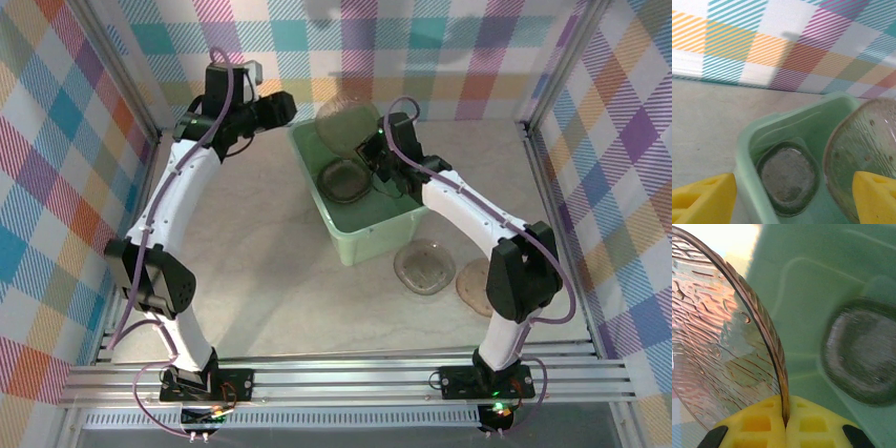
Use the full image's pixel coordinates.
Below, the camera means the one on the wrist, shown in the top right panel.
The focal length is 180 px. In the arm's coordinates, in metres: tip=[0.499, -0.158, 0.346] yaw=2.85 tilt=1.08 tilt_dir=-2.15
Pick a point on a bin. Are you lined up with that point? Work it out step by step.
Bin: pixel (746, 154)
Where the gripper would land if lowered vertically: (713, 213)
Gap right in the picture: about 0.003 m
Gap up in the picture: about 0.054 m
Picture right, in the arm's axes = (cos(yaw), sin(yaw)) = (cos(2.85), sin(2.85)) = (-0.958, 0.287)
Picture up, in the arm's axes = (-sin(yaw), cos(yaw)) = (-0.287, -0.958)
Move = gap right * picture right + gap up * picture up = 0.003 * (-0.958, 0.287) + 0.054 * (-0.287, -0.958) = (-0.018, -0.051) m
New position = tip + move = (0.499, -0.158) + (-0.018, -0.051) = (0.481, -0.209) m
Distance to move = sqrt((-0.018)^2 + (-0.051)^2) = 0.054 m
Lined up (within 0.02 m)? 0.054 >= 0.02, so no
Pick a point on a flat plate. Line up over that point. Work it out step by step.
Flat plate: pixel (786, 179)
Where the gripper would land if lowered vertically: (713, 213)
Gap right in the picture: about 0.135 m
Gap up in the picture: about 0.068 m
Picture right, in the arm's axes = (cos(yaw), sin(yaw)) = (cos(2.85), sin(2.85)) = (-0.958, 0.287)
Picture up, in the arm's axes = (-sin(yaw), cos(yaw)) = (-0.287, -0.958)
Move = gap right * picture right + gap up * picture up = 0.135 * (-0.958, 0.287) + 0.068 * (-0.287, -0.958) = (-0.149, -0.026) m
New position = tip + move = (0.499, -0.158) + (-0.149, -0.026) = (0.350, -0.184) m
Distance to move = sqrt((-0.149)^2 + (-0.026)^2) = 0.151 m
Lined up before moving (within 0.02 m)? 0.151 >= 0.02, so no
